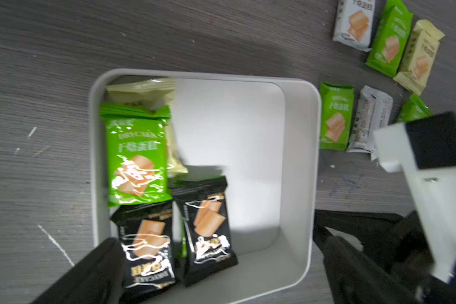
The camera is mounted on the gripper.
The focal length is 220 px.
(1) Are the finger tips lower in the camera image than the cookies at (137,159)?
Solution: Yes
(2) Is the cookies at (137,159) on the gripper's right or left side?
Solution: Left
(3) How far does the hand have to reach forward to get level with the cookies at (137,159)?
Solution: 7.8 cm
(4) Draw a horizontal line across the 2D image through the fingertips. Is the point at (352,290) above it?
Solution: No
